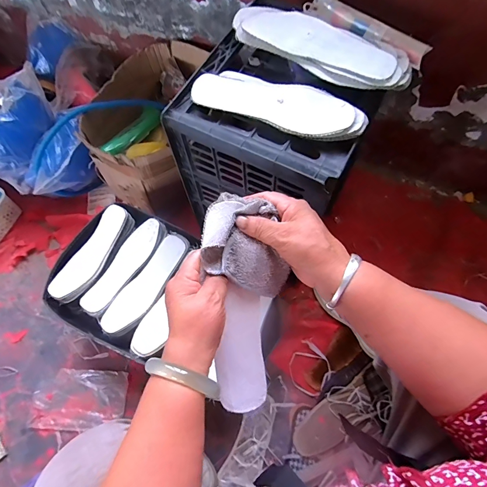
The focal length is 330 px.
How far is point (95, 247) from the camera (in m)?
0.695
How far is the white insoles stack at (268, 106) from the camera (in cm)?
47.1
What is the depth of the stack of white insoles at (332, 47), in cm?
48.2
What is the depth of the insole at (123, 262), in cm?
69.5
